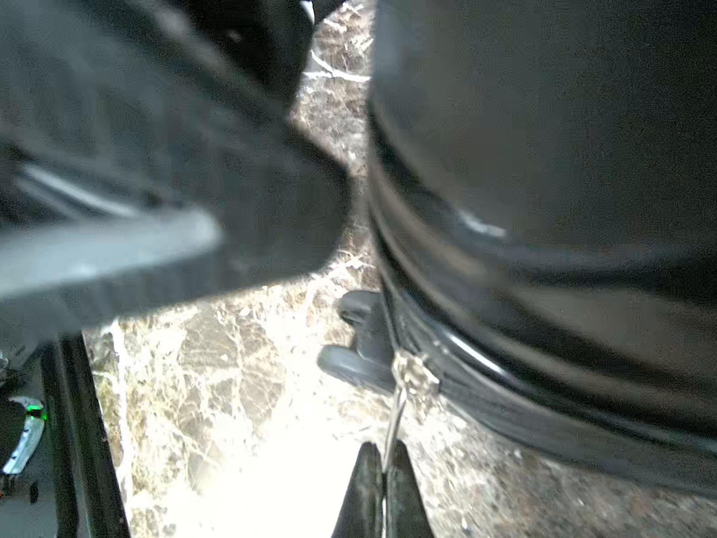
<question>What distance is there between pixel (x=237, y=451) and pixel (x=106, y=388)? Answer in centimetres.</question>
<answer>14.5 cm</answer>
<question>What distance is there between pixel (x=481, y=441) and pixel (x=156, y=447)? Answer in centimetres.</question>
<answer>22.0 cm</answer>
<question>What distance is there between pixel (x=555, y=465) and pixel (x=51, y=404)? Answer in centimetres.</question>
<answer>37.1 cm</answer>
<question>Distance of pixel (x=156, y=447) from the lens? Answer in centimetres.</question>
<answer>22.0 cm</answer>
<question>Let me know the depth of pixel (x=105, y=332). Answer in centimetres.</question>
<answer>29.3 cm</answer>
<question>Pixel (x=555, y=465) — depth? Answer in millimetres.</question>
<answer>139 mm</answer>
